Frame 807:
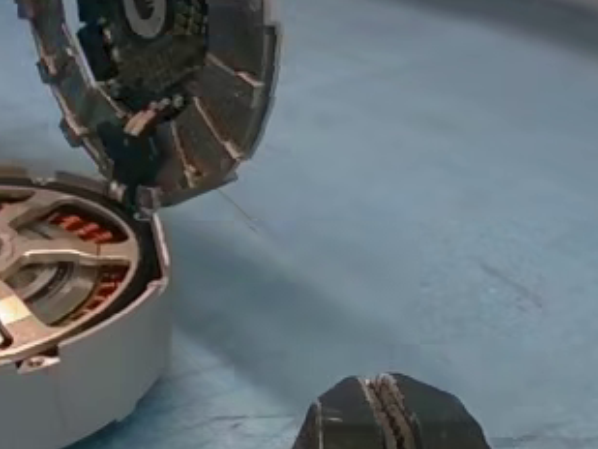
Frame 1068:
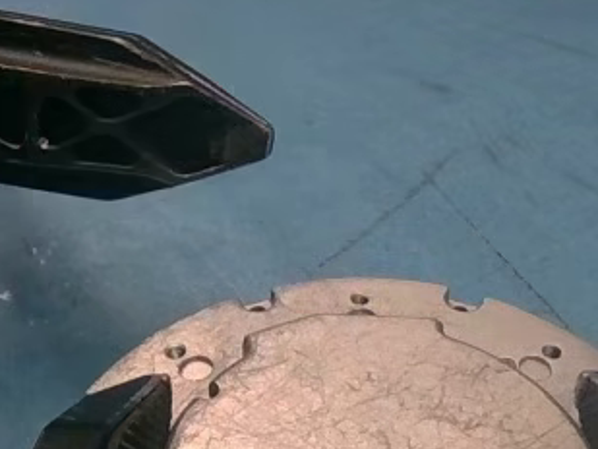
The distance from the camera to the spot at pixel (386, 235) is 0.189 meters.
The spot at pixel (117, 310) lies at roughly 0.165 meters from the camera.
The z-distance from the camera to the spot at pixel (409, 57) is 0.264 meters.
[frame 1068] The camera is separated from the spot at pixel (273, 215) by 0.193 meters.
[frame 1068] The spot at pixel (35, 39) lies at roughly 0.126 meters from the camera.
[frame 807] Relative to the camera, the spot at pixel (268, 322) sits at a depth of 0.210 meters.
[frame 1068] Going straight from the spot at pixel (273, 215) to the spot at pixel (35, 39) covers 0.081 meters.
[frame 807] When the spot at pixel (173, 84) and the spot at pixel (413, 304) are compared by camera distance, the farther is the spot at pixel (413, 304).
